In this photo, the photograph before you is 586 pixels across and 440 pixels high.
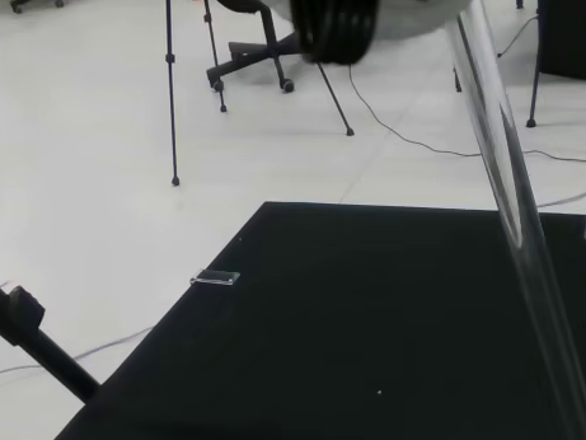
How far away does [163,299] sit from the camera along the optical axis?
7.016 ft

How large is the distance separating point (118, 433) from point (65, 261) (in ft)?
6.317

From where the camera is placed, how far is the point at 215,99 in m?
3.410

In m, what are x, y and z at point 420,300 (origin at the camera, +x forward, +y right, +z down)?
(0.661, 0.108, 0.069)

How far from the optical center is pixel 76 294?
2246 mm

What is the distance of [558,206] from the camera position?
2190 mm

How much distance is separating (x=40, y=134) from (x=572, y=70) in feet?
7.235

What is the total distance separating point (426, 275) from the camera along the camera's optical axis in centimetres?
69.3

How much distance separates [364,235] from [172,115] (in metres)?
2.070

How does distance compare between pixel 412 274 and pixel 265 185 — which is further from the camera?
pixel 265 185

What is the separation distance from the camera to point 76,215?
2678 mm

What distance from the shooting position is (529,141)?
8.377 feet

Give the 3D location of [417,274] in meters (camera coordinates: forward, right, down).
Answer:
(0.697, 0.112, 0.049)

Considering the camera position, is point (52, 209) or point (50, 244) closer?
point (50, 244)

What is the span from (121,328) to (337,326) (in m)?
1.507

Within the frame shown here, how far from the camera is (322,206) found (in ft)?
2.753
